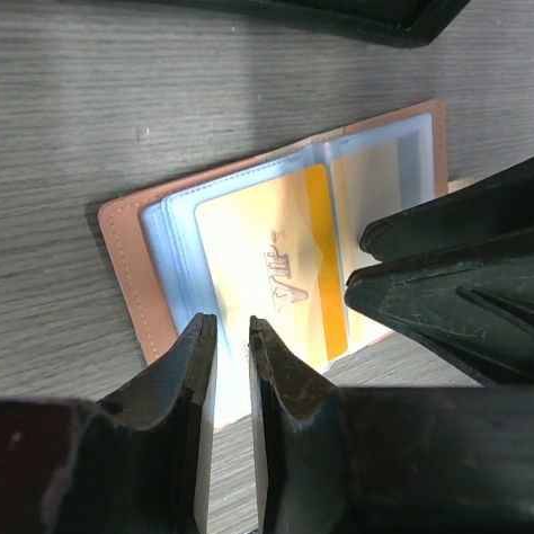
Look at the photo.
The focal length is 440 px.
Query: How far must the arm move sideways so the gripper is aligned with the tan leather? Use centimetres.
Result: Close to 3.5 cm to the left.
Query: Suppose you drive the end effector forward by 1 cm. Would you still come up short of the tan leather?
Result: yes
